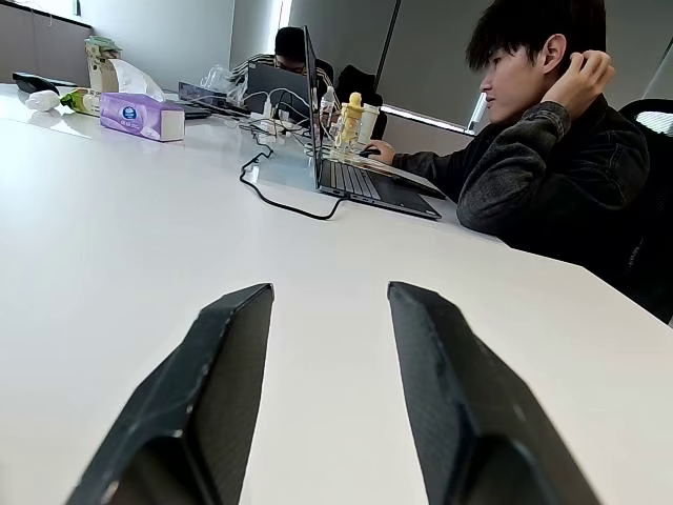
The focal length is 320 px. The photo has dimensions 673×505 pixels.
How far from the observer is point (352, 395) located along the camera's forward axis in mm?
193

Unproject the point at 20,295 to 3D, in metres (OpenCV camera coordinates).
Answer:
(-0.197, 0.016, 0.198)

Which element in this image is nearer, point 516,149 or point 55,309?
point 55,309

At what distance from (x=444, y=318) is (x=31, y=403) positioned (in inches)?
7.24

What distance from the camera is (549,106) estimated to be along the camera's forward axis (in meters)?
0.615

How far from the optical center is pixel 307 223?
438mm

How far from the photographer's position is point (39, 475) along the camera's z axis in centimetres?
12.0

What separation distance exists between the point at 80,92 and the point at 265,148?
1.348 ft

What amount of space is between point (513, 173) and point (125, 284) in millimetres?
625

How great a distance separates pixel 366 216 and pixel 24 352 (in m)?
0.450

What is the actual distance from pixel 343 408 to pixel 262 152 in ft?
2.488

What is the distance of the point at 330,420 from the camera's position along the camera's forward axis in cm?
17.4

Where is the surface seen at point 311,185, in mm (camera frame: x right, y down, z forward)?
(-46, -167, 629)

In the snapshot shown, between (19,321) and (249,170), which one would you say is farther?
(249,170)

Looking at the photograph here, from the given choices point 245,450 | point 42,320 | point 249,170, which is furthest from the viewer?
point 249,170

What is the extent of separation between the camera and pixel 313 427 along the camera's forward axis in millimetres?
168

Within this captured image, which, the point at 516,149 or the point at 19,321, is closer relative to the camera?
the point at 19,321

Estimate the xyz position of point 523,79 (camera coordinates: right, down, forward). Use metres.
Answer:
(0.414, -0.420, 0.702)

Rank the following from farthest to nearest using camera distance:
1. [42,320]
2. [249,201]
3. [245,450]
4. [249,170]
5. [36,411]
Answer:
[249,170]
[249,201]
[42,320]
[36,411]
[245,450]

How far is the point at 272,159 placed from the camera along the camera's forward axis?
0.762 metres

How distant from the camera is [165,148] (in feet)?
1.968

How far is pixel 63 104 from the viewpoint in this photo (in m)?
0.682

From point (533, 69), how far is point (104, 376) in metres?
0.903
